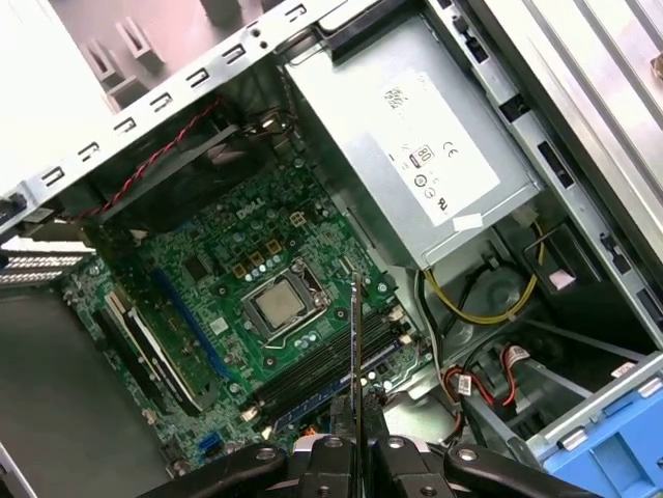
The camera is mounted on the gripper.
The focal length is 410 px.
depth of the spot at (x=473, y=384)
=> about 12.7in
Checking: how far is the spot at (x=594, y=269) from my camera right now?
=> about 8.6in
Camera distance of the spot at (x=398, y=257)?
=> about 10.9in
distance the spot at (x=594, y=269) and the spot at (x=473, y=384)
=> about 5.6in
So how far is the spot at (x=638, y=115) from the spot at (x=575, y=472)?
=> about 13.0in
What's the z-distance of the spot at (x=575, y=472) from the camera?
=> about 8.1in
